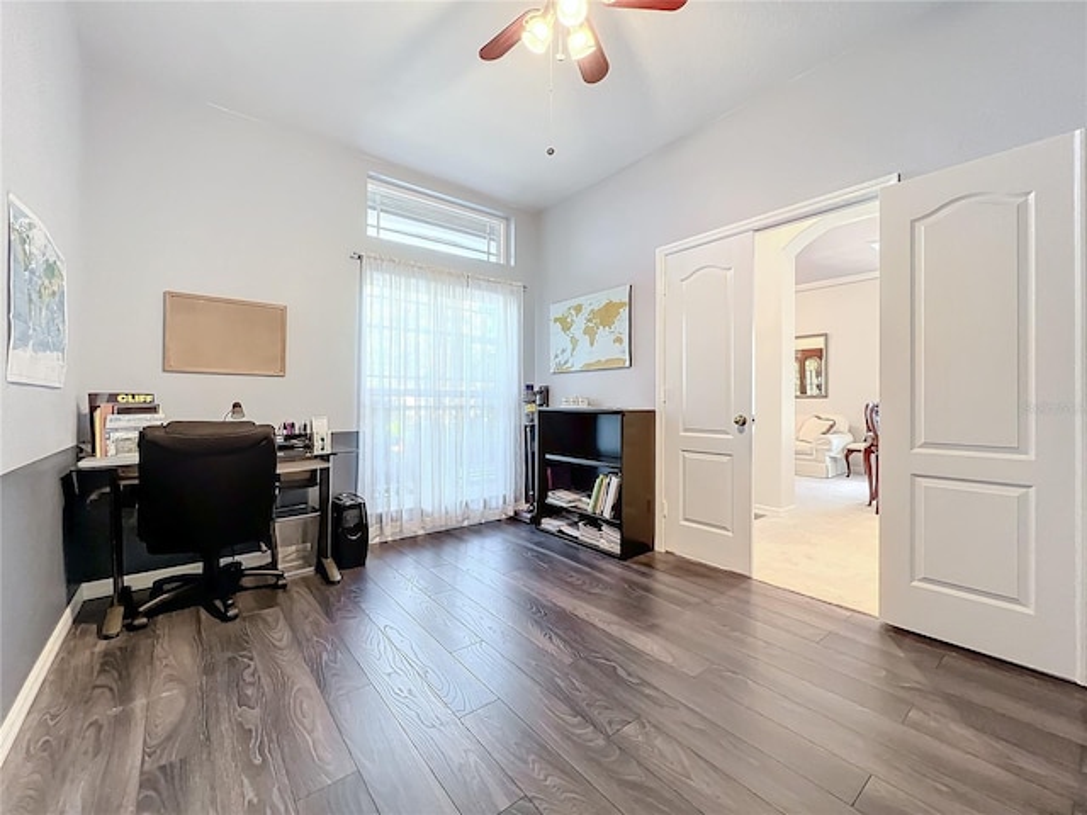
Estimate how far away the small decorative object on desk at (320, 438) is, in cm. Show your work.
Opposite edges: (319, 416), (323, 454)
True size ≈ 25.0 cm
Size in pixels = √((323 - 319)² + (454 - 416)²) = 38 px
Focal length ≈ 470 px
Depth = focal length · true size / size in pixels = 470 · 25.0 / 38 = 309.2 cm
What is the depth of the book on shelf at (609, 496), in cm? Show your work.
Opposite edges: (613, 473), (603, 518)
True size ≈ 33.0 cm
Size in pixels = √((613 - 603)² + (518 - 473)²) = 46 px
Depth = focal length · true size / size in pixels = 470 · 33.0 / 46 = 337.2 cm
